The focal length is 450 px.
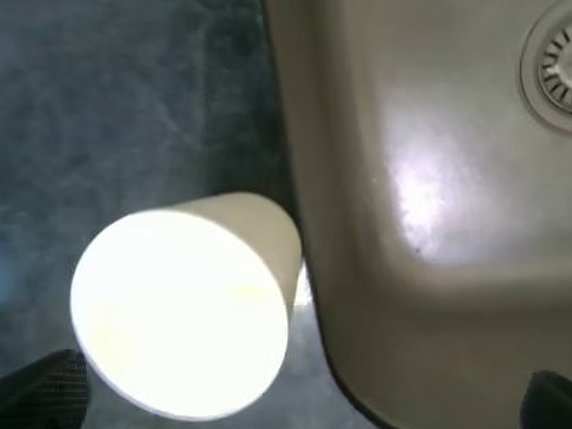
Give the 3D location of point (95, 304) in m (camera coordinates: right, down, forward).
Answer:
(-0.063, 0.030, 0.151)

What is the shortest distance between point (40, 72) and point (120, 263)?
0.486 feet

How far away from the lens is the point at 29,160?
10.04 inches

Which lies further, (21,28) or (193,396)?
(21,28)

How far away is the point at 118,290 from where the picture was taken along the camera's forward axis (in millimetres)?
149

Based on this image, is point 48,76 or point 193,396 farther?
point 48,76

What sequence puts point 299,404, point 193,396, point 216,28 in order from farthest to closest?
point 299,404 > point 216,28 > point 193,396

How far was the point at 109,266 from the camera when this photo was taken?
148 millimetres

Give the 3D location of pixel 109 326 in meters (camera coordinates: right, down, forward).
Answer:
(-0.059, 0.038, 0.151)

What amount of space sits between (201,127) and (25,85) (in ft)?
0.323

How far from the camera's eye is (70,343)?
286mm

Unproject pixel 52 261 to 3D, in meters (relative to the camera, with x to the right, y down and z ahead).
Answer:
(-0.138, 0.028, 0.270)

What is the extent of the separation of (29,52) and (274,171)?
0.461 ft

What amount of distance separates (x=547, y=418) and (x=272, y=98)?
17.5 centimetres

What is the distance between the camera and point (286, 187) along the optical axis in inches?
8.95

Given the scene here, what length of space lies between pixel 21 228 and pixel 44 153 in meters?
0.051

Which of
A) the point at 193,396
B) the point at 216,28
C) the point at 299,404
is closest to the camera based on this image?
the point at 193,396

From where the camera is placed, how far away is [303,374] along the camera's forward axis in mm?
256

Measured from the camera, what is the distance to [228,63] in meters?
0.218

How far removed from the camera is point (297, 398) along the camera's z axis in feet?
0.857

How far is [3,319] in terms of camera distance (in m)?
0.290

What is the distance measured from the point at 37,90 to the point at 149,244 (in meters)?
0.151

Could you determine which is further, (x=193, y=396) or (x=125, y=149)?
(x=125, y=149)
